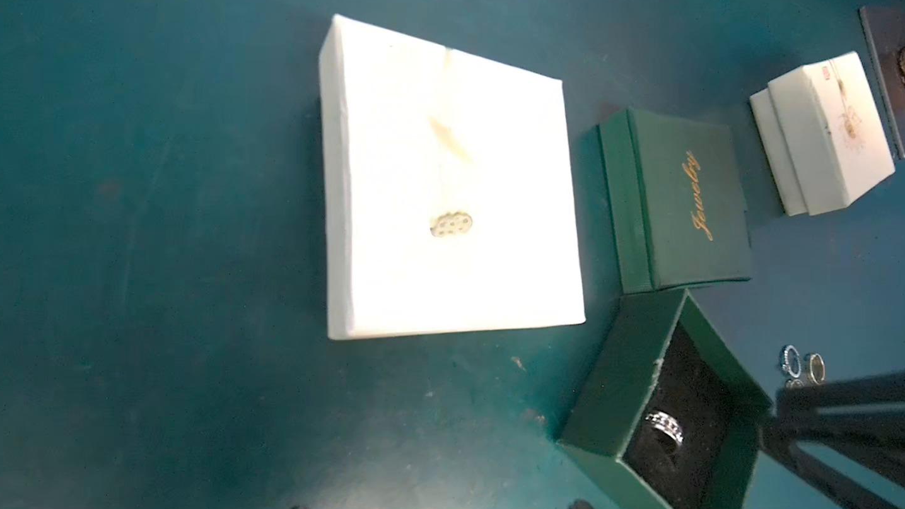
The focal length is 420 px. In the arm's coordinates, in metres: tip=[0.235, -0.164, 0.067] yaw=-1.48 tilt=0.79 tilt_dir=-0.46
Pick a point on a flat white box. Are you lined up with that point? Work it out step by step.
Flat white box: pixel (451, 182)
Spot straight below the gripper: (363, 446)
Offset right in the picture: about 0.014 m
Offset up in the picture: about 0.078 m
Picture right, in the arm's axes = (cos(yaw), sin(yaw)) = (cos(-1.48), sin(-1.48)) = (0.091, -0.996)
Picture up, in the arm's axes = (-sin(yaw), cos(yaw)) = (0.996, 0.091)
Move = offset right * picture right + offset up * picture up = 0.014 * (0.091, -0.996) + 0.078 * (0.996, 0.091) = (0.079, -0.007) m
Target = tip + move = (0.235, -0.164) + (0.079, -0.007) = (0.314, -0.171) m
Length of the move = sqrt(0.079^2 + (-0.007)^2) = 0.079 m
Lined up (within 0.02 m)? 0.079 >= 0.02, so no
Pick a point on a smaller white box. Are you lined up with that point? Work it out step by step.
Smaller white box: pixel (823, 136)
Spot straight below the gripper: (363, 446)
Offset right in the picture: about 0.275 m
Offset up in the picture: about 0.149 m
Picture right, in the arm's axes = (cos(yaw), sin(yaw)) = (cos(-1.48), sin(-1.48)) = (0.091, -0.996)
Picture up, in the arm's axes = (-sin(yaw), cos(yaw)) = (0.996, 0.091)
Move = offset right * picture right + offset up * picture up = 0.275 * (0.091, -0.996) + 0.149 * (0.996, 0.091) = (0.173, -0.260) m
Target = tip + move = (0.235, -0.164) + (0.173, -0.260) = (0.408, -0.424) m
Length of the move = sqrt(0.173^2 + (-0.260)^2) = 0.312 m
Lined up (within 0.02 m)? 0.312 >= 0.02, so no
